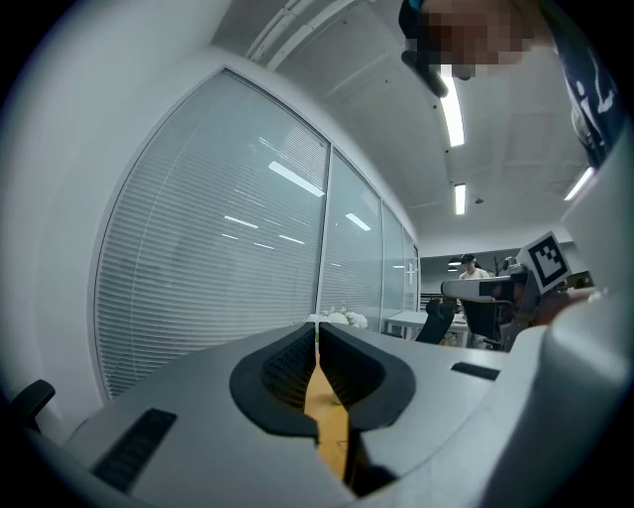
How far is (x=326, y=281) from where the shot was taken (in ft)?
3.24

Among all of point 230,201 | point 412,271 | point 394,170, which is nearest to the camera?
point 230,201

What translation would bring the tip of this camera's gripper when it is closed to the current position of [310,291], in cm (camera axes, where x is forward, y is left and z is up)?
(78.7, 4.5, -18.6)

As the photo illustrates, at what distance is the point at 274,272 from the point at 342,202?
828mm

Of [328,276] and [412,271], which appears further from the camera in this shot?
[412,271]

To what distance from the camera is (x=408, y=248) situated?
2.78 metres

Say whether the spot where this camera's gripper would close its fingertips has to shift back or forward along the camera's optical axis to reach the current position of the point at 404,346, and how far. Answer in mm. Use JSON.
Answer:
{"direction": "back", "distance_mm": 45}

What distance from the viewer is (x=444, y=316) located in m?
0.97

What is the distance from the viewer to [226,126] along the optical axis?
0.57m

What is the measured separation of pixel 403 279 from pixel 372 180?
1.68m

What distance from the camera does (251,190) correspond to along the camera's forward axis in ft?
2.22

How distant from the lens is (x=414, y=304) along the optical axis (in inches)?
113.36

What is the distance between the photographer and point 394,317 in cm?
179.4

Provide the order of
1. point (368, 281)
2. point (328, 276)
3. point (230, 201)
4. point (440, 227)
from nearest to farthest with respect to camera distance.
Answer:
point (230, 201) → point (328, 276) → point (368, 281) → point (440, 227)

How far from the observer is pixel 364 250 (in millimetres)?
1399

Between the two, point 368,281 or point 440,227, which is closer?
point 368,281

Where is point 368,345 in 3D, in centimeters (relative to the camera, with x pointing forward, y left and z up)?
(7.0, -2.7, -5.0)

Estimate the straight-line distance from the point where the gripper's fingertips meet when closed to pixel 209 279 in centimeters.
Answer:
60.2

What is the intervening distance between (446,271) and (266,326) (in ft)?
15.93

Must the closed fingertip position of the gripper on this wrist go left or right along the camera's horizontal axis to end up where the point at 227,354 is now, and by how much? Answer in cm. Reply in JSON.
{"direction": "left", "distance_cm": 5.3}

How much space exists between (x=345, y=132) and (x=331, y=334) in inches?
79.79

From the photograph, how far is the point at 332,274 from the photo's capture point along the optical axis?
104.1 centimetres

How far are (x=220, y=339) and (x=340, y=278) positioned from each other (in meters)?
0.84

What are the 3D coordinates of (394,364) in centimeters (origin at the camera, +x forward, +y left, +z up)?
(5.2, -3.4, -5.0)

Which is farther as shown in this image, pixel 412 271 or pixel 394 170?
pixel 412 271

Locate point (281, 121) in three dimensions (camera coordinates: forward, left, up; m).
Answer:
(0.829, 0.240, 0.904)

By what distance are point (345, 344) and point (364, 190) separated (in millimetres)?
1731
